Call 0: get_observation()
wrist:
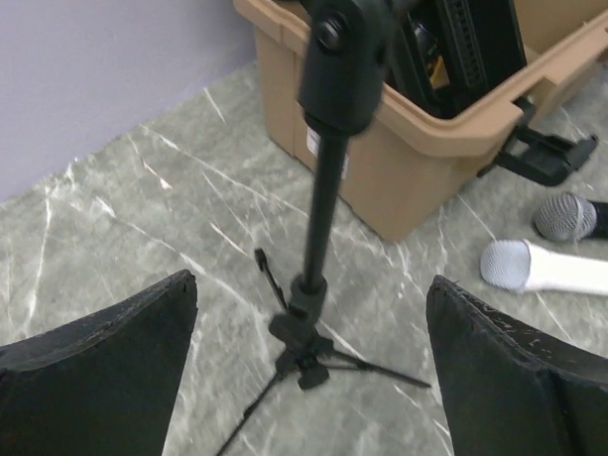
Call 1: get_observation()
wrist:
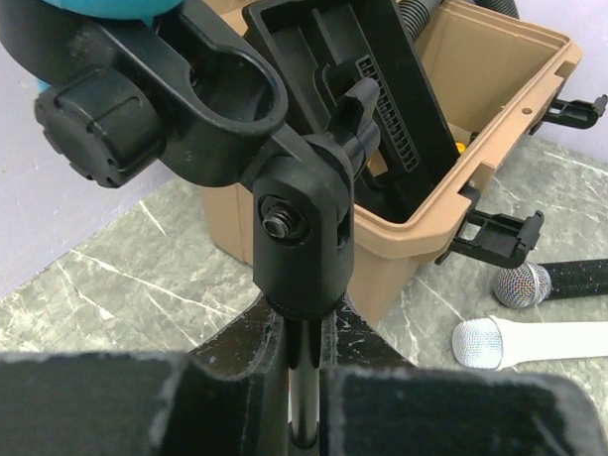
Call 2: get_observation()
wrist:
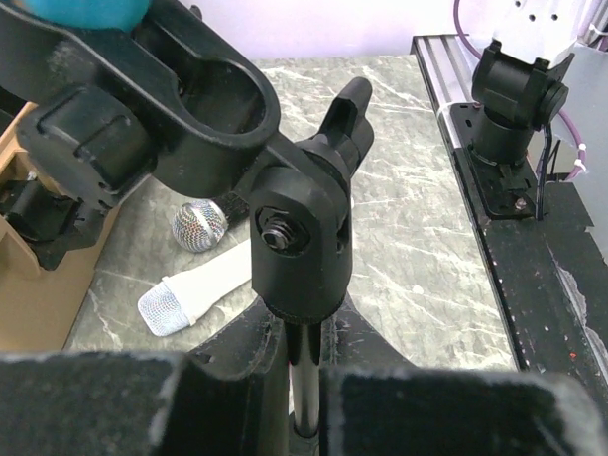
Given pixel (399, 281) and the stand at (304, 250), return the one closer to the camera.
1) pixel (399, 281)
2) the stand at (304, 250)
2
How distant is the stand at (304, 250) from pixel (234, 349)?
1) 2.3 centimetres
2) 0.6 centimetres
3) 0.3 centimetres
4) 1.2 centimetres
1
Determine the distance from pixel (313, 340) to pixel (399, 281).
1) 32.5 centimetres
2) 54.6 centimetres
1
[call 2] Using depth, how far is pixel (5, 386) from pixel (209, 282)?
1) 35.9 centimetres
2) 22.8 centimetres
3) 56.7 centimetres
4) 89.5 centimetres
1
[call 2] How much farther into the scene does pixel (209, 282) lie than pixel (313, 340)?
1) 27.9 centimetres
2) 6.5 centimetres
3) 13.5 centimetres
1
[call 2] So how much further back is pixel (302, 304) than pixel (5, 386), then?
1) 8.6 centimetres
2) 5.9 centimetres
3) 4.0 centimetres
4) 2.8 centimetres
2
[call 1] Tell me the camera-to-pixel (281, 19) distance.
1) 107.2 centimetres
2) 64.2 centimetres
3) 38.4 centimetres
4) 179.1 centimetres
3
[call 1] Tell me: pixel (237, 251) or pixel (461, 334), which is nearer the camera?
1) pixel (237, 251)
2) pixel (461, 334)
2
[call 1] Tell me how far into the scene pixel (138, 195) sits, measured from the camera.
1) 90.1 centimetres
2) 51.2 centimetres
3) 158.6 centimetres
2
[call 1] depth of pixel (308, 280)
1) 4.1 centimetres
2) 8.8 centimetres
2
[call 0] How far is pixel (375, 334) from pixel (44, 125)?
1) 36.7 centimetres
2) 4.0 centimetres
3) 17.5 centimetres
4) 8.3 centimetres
1
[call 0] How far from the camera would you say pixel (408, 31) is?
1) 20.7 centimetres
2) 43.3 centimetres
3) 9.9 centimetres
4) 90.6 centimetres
2
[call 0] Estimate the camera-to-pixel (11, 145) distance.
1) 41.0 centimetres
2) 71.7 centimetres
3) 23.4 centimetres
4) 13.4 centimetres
1
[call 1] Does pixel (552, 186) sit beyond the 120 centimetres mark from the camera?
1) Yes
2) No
2
